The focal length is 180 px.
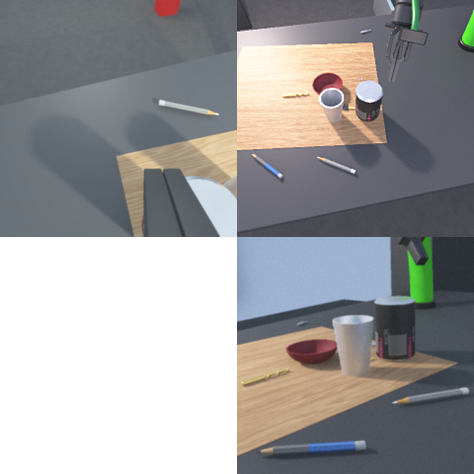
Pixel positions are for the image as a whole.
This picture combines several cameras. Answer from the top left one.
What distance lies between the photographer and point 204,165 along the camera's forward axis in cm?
27.4

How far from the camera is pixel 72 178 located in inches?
10.31

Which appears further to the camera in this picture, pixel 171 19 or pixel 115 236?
pixel 171 19

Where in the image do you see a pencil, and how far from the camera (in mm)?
(186, 107), 321 mm

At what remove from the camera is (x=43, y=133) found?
0.297 m

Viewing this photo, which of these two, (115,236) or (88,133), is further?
(88,133)

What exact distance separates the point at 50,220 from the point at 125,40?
176.8cm

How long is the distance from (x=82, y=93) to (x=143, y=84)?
0.118 metres

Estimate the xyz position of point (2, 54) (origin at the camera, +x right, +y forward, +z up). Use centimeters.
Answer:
(-95.3, 159.4, 52.9)

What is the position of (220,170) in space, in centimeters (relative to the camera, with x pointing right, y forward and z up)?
(15.7, 27.1, -8.0)

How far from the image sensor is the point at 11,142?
28.9cm

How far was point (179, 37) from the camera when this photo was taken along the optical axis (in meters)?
1.827

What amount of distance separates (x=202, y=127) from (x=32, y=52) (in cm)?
167.6

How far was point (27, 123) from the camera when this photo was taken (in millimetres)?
306

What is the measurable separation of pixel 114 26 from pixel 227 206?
1.999 metres

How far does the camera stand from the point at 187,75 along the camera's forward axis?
0.376 m

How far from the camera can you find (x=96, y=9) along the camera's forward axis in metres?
2.018

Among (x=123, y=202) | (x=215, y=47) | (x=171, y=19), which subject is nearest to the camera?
(x=123, y=202)
